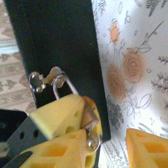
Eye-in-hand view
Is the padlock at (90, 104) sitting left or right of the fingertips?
left

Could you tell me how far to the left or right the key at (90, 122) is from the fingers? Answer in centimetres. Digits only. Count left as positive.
1.3

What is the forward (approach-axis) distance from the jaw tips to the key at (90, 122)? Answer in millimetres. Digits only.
18

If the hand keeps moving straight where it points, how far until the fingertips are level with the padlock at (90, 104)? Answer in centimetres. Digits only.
3.0

